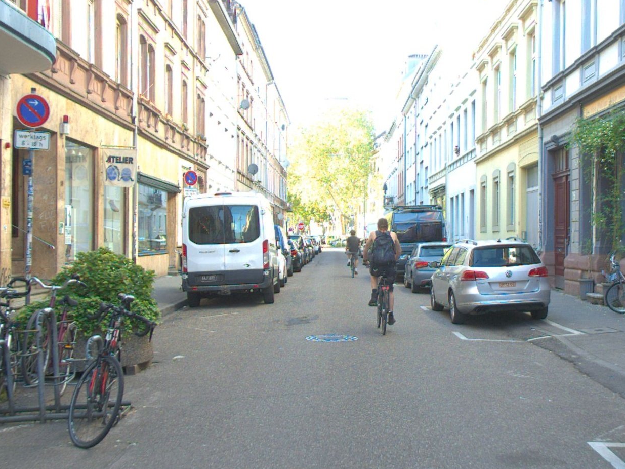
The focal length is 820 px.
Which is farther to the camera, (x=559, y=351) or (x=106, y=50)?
(x=106, y=50)

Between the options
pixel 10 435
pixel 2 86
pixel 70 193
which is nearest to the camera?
pixel 10 435

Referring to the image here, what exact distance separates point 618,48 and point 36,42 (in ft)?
37.6

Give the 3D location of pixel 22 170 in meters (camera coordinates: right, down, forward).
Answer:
(-6.19, -1.31, 17.99)

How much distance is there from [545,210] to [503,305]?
9323 millimetres

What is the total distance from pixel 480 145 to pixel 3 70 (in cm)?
2262

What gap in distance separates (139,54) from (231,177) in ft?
71.6

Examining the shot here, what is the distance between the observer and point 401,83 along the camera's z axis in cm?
6961

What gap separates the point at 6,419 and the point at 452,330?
26.9ft

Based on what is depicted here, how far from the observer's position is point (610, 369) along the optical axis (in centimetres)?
978

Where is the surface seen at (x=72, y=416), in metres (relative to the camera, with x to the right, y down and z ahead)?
(-2.04, 1.47, 7.11)

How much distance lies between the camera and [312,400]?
7577 mm

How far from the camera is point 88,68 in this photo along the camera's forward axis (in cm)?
1984

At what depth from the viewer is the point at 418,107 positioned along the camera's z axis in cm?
5965

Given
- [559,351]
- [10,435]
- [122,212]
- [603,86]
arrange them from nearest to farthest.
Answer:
[10,435], [559,351], [603,86], [122,212]

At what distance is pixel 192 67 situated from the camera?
3432 cm

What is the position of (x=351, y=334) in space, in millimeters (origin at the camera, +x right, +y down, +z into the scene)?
(612, 1470, 12648)

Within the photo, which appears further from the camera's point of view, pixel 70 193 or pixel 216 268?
pixel 70 193

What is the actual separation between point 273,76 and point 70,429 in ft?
210

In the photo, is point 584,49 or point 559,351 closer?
point 559,351

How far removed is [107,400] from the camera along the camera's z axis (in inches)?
292

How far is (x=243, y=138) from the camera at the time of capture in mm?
52716

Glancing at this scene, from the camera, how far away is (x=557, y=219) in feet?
73.6
